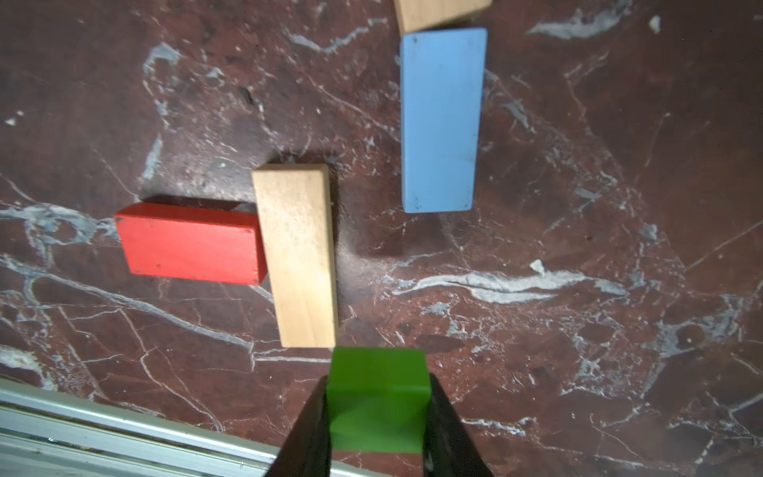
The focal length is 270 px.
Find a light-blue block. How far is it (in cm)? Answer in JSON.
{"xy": [441, 57], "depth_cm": 9.3}
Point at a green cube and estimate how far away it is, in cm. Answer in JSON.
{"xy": [377, 388], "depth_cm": 7.8}
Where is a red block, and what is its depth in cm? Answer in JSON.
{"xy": [179, 242], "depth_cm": 12.2}
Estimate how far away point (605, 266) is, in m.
0.142
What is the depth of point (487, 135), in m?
0.117
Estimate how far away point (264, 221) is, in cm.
11.7
